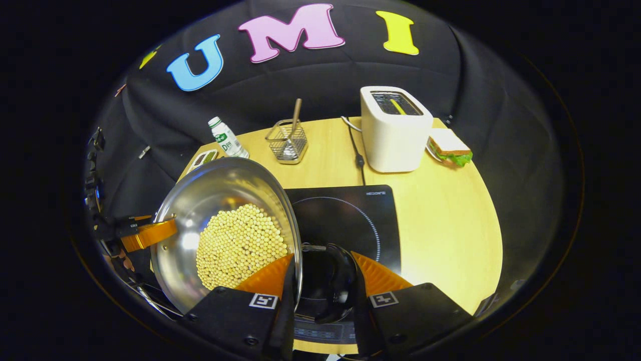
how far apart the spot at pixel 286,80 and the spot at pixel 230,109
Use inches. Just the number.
12.5

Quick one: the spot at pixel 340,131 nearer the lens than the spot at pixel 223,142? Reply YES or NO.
NO.

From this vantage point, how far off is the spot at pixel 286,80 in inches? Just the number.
20.2

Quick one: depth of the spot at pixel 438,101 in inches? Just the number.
20.1

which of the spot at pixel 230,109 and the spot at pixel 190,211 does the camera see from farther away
spot at pixel 230,109

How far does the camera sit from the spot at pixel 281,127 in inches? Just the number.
17.9

